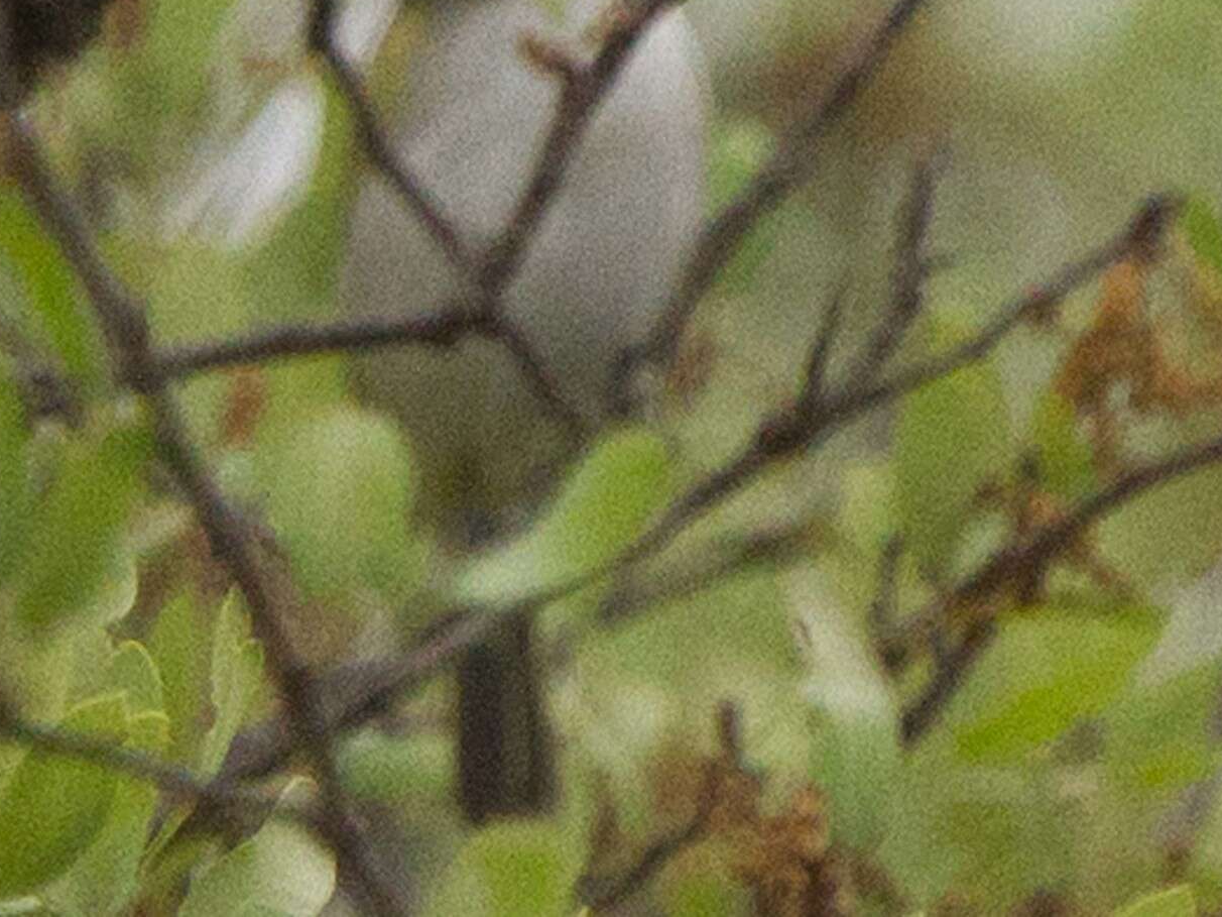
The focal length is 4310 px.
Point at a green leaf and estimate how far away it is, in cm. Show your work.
Position in the image: (846, 713)
Endpoints: (815, 569), (873, 847)
Size in pixels = sqrt((873 - 815)**2 + (847 - 569)**2) = 284 px
True size ~ 2.4 cm
Distance from the camera = focal length * true size / size in pixels = 4310 * 2.4 / 284 = 36.4 cm
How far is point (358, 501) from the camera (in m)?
0.40
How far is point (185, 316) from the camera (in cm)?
47.2
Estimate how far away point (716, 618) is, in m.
0.51
